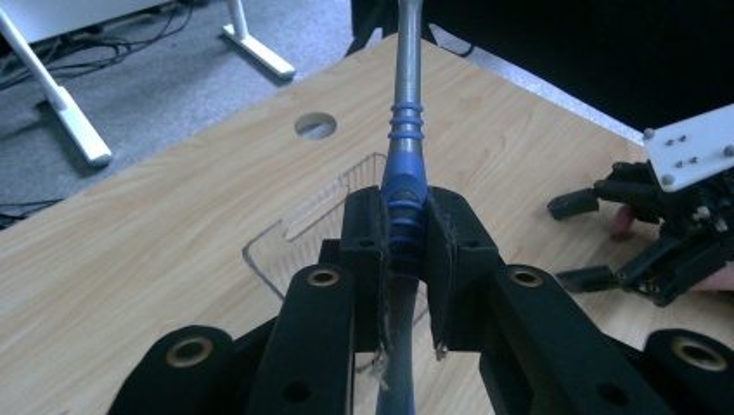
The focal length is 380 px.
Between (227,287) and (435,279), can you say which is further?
(227,287)

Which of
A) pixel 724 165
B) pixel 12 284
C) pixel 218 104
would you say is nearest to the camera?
pixel 724 165

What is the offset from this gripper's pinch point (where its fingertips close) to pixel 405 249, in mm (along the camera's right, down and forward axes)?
(1, 4, -13)

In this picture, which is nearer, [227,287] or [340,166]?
[227,287]

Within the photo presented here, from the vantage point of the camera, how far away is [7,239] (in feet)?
1.094

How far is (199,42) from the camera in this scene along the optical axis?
1.671 meters

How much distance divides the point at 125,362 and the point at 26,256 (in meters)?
0.147

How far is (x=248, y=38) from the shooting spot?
5.316 feet

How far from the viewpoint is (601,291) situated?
0.965 ft

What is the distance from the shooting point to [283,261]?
0.233 meters

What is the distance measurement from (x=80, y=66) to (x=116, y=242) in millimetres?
1647

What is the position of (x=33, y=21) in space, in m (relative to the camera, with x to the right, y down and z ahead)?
(-1.060, -0.594, 1.190)

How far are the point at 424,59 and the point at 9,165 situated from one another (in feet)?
4.559

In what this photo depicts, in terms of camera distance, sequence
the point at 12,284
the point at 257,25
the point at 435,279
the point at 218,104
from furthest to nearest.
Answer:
the point at 257,25, the point at 218,104, the point at 12,284, the point at 435,279

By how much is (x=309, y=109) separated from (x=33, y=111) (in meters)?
1.458

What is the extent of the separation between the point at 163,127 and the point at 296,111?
1.078 meters

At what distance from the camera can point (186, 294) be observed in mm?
306

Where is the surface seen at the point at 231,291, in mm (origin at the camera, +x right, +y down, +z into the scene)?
(-112, 69, 309)

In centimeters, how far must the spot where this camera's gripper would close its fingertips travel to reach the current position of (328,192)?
12.4

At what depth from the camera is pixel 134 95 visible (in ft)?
4.651

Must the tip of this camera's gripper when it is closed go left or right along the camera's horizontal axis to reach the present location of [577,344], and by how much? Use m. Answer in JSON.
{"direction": "right", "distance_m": 0.021}

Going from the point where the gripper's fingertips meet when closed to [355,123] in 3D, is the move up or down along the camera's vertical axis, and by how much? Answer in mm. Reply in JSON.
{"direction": "up", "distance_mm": 108}

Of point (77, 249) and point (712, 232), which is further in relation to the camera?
point (77, 249)

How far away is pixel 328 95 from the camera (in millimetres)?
479

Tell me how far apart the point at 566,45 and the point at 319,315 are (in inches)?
46.56

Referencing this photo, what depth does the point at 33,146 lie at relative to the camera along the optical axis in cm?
124.6

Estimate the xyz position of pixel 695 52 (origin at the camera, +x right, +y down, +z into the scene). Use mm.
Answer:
(716, -340, 816)
